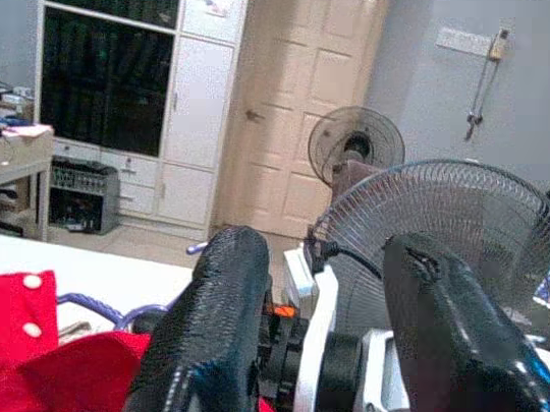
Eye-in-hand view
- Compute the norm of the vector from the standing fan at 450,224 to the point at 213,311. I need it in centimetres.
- Approximately 61.8 centimetres.
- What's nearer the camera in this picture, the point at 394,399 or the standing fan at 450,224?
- That would be the point at 394,399.
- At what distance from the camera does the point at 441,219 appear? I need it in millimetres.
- About 619 millimetres.
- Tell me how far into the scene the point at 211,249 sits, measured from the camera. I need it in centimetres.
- The point at 211,249 sits about 8.3 centimetres away.
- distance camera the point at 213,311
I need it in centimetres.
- 6.4 centimetres or so.
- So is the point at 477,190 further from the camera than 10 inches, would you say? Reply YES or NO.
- YES
